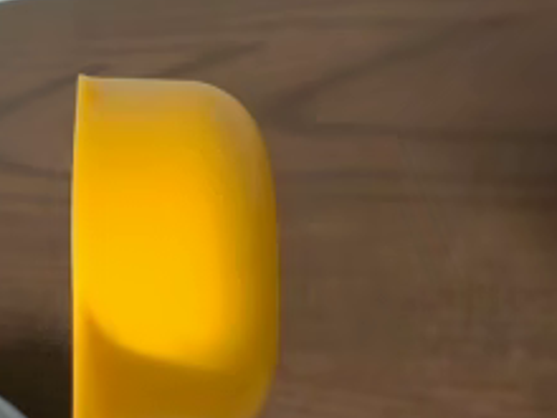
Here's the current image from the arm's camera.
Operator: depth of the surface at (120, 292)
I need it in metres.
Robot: 0.096 m
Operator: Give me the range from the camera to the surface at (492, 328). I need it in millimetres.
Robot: 327 mm
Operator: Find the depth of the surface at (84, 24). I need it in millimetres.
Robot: 484 mm
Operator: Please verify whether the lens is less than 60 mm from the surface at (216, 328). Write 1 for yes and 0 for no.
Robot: 0
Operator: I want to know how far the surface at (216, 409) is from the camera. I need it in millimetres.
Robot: 99 mm
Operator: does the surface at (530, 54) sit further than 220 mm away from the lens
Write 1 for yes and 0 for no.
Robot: 1
